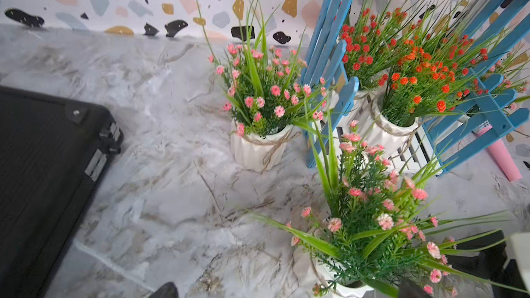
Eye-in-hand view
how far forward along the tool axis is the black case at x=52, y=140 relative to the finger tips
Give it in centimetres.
16.6 cm from the fingertips.
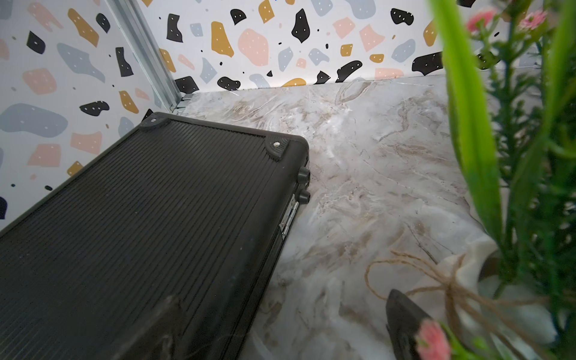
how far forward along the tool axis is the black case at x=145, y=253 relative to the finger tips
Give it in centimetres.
4.0 cm from the fingertips.
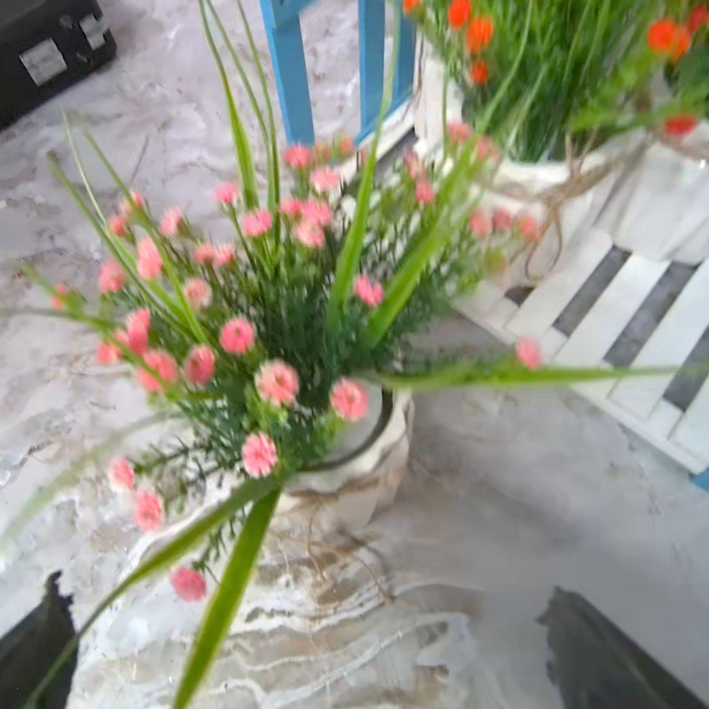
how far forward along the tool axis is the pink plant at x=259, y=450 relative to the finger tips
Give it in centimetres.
4.1 cm from the fingertips.
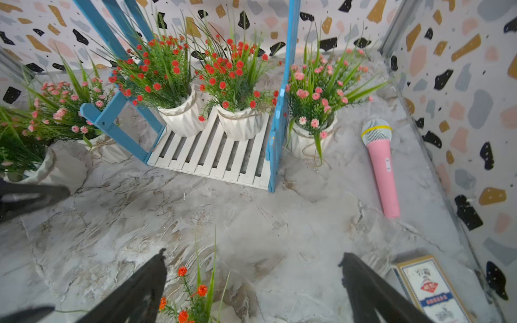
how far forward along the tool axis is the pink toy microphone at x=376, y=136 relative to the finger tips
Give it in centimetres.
26.4 cm from the fingertips.
